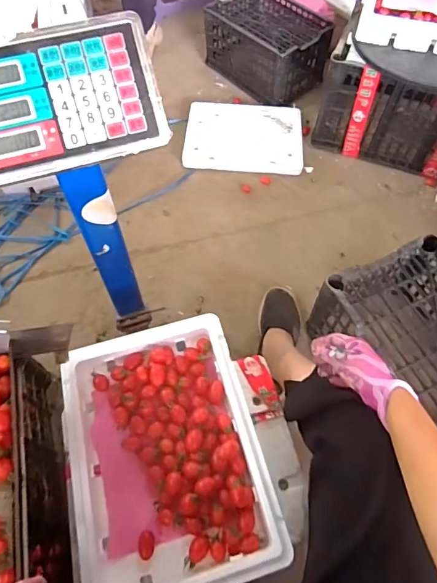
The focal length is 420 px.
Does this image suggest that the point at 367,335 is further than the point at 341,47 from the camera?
No

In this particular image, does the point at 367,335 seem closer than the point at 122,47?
No

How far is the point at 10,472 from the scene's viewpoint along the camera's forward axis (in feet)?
1.73

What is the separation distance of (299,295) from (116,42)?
769 mm

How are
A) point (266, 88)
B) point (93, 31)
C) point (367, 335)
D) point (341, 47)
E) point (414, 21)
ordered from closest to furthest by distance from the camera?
1. point (93, 31)
2. point (367, 335)
3. point (414, 21)
4. point (341, 47)
5. point (266, 88)

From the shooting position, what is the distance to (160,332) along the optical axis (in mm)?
725

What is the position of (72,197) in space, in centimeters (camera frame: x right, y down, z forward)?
(-20.2, -13.3, 56.4)

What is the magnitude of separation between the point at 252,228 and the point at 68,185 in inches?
25.92

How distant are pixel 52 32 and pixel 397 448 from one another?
0.58 m

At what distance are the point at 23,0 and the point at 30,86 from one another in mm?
989

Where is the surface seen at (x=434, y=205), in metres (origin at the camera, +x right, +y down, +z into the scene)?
(0.579, -0.239, 1.147)

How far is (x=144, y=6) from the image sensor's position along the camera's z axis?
121.0cm

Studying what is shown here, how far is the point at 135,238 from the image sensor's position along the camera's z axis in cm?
112.2

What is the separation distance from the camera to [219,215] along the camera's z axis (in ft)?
3.71

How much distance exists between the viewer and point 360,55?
969 millimetres

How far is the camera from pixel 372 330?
0.80m

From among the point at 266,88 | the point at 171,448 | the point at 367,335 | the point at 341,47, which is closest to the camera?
the point at 171,448

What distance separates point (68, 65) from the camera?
1.369 feet

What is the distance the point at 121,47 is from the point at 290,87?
39.09 inches

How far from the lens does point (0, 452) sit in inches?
20.71

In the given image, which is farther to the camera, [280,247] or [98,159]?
[280,247]

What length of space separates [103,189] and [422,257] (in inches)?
25.46

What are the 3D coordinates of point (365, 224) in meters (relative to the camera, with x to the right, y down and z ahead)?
(0.390, -0.186, 1.139)
